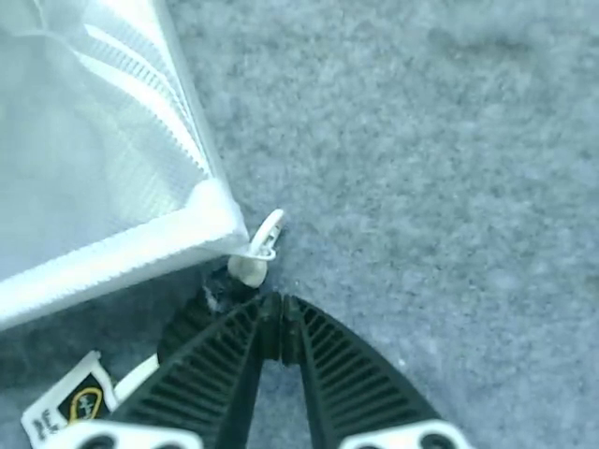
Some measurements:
(1) please estimate depth for the spot at pixel x=241, y=296
A rough figure will do.
Solution: 0.12 m
(2) please estimate depth for the spot at pixel x=518, y=290
A rough figure will do.
Solution: 0.13 m
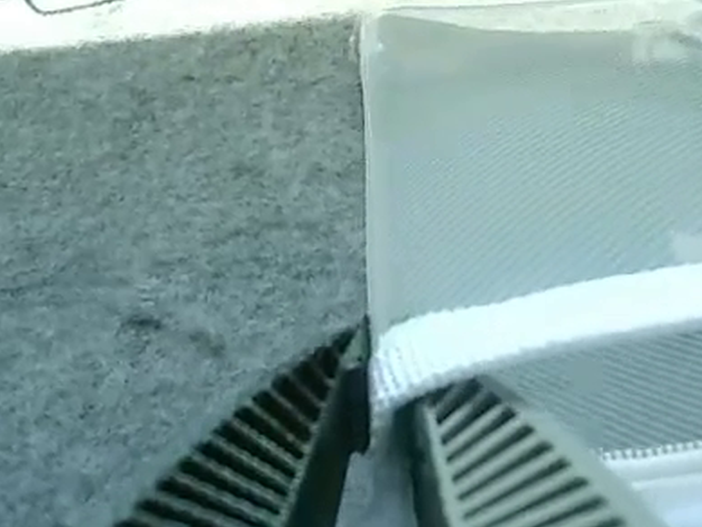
(3) please estimate depth for the spot at pixel x=401, y=397
A rough figure will do.
Solution: 0.12 m
(4) please estimate depth for the spot at pixel x=228, y=175
A rough figure will do.
Solution: 0.29 m
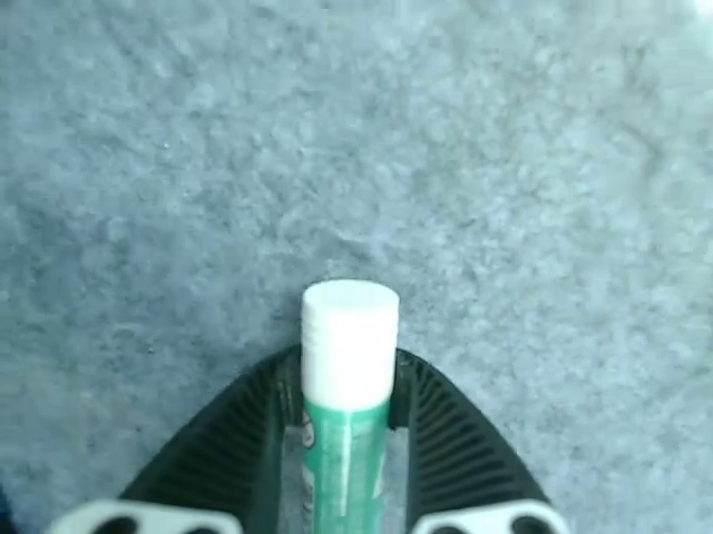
(5) please estimate depth for the spot at pixel x=359, y=76
A rough figure will do.
Solution: 0.11 m
(6) please estimate depth for the spot at pixel x=340, y=107
A rough figure will do.
Solution: 0.11 m
